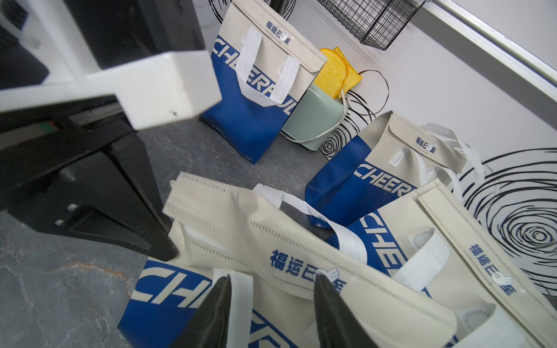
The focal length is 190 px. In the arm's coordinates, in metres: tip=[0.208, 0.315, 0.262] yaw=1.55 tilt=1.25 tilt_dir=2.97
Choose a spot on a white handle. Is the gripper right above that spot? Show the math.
White handle: pixel (252, 42)
Spot straight below the gripper: (250, 300)
Error right in the image: about -0.037 m
Error up in the image: about 0.343 m
Image right, in the arm's axes = (cos(yaw), sin(yaw)) = (cos(1.55), sin(1.55)) = (0.021, 1.000)
Image up, in the arm's axes = (-sin(yaw), cos(yaw)) = (-1.000, 0.021)
Move = error right * image right + error up * image up = -0.037 * (0.021, 1.000) + 0.343 * (-1.000, 0.021) = (-0.344, -0.030) m
Goal = tip + move = (0.208, 0.315) + (-0.344, -0.030) = (-0.136, 0.285) m
Length of the move = sqrt((-0.344)^2 + (-0.030)^2) = 0.345 m
Lined up (within 0.02 m)? 0.345 >= 0.02, so no
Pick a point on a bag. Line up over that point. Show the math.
Bag: pixel (264, 102)
Spot straight below the gripper: (250, 300)
Error right in the image: about 0.009 m
Error up in the image: about 0.289 m
Image right, in the arm's axes = (cos(yaw), sin(yaw)) = (cos(1.55), sin(1.55)) = (0.021, 1.000)
Image up, in the arm's axes = (-sin(yaw), cos(yaw)) = (-1.000, 0.021)
Move = error right * image right + error up * image up = 0.009 * (0.021, 1.000) + 0.289 * (-1.000, 0.021) = (-0.289, 0.015) m
Goal = tip + move = (0.208, 0.315) + (-0.289, 0.015) = (-0.081, 0.330) m
Length of the move = sqrt((-0.289)^2 + 0.015^2) = 0.289 m
Lined up before the move (within 0.02 m)? 0.289 >= 0.02, so no
